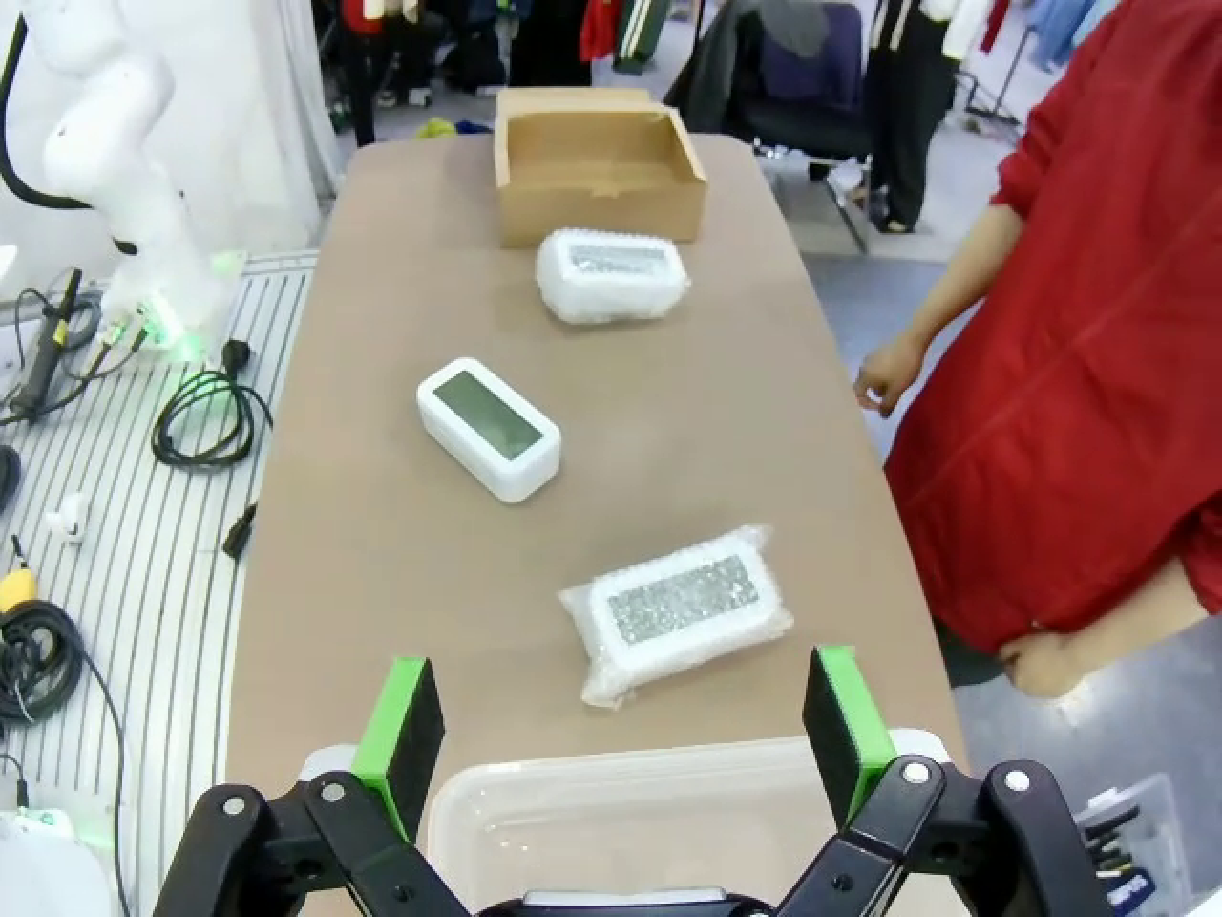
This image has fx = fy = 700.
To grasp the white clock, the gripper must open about 80 mm.
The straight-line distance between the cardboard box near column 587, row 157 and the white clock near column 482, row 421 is 505 mm.
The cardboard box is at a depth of 901 mm.
